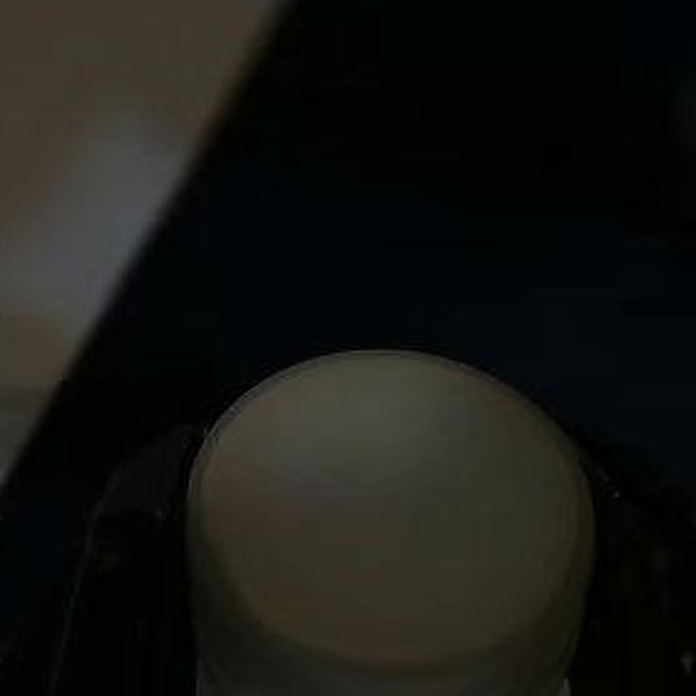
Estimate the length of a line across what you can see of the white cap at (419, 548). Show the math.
Physical size ≈ 3.3 cm
Endpoints: (190, 548), (590, 548)
Apparent size = 590 - 190 = 400 px
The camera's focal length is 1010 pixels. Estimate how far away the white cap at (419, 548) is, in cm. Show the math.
Distance from the camera = focal length × physical size / apparent size = 1010 × 3.3 / 400 = 8.3 cm
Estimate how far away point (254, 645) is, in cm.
7.8
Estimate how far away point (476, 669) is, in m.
0.077
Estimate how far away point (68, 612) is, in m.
0.073
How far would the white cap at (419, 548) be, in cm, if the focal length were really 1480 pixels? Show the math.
Distance from the camera = focal length × physical size / apparent size = 1480 × 3.3 / 400 = 12.2 cm
